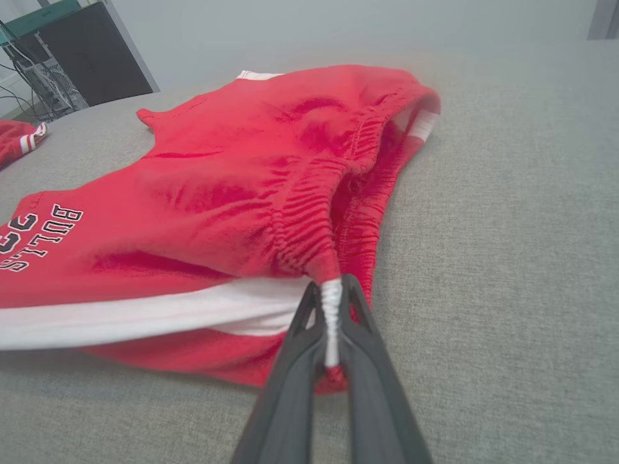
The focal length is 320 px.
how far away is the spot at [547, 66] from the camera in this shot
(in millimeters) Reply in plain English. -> Maybe 271 millimetres.
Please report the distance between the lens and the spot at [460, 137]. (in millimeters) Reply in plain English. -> The camera is 215 millimetres from the spot at [460, 137].
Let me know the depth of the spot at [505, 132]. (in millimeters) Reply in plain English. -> Roughly 209 millimetres from the viewpoint.
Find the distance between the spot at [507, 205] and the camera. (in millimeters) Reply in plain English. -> Its depth is about 167 millimetres.
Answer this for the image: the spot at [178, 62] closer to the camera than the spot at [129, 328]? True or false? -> false
